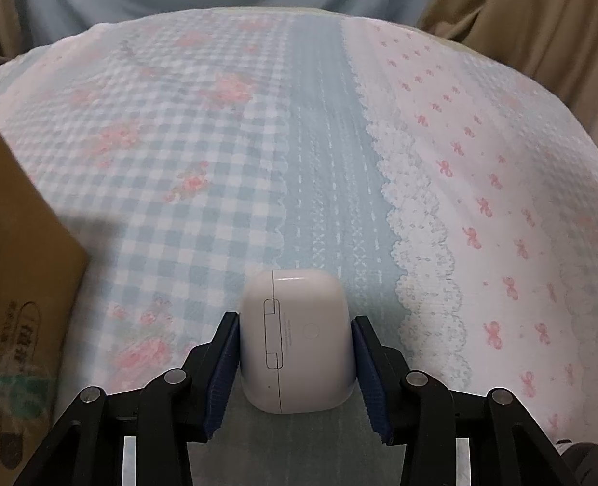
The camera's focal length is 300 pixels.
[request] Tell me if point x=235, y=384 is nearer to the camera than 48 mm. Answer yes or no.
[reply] no
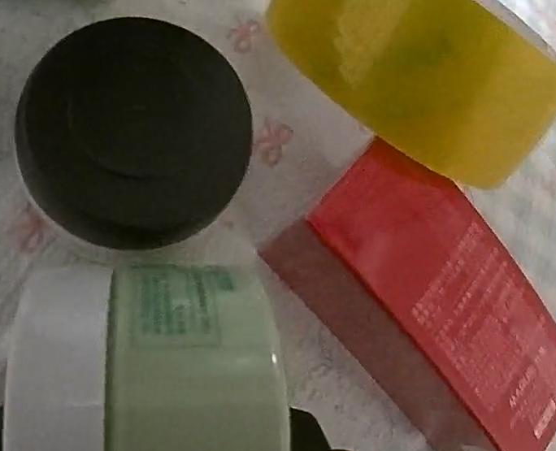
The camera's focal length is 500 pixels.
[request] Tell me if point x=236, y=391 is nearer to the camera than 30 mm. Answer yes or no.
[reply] no
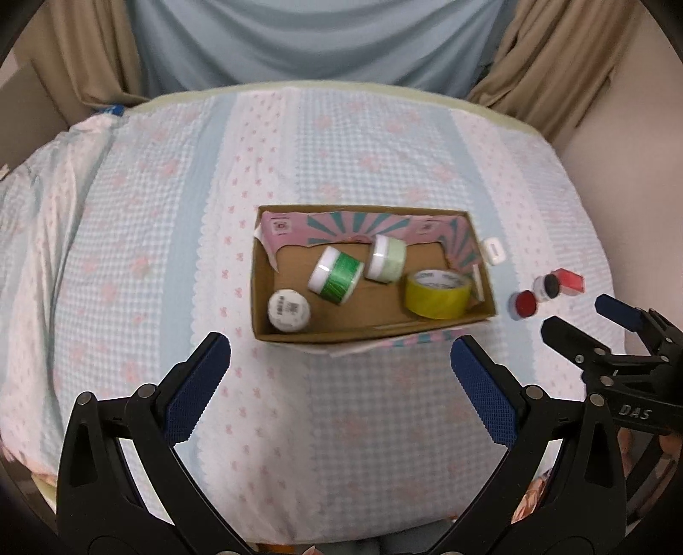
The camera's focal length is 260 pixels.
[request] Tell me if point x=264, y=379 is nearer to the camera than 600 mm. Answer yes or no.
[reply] yes
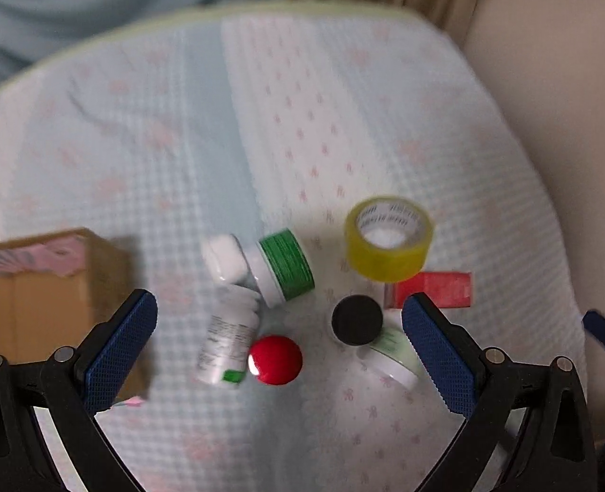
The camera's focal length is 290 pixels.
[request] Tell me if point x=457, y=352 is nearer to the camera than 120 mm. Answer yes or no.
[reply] yes
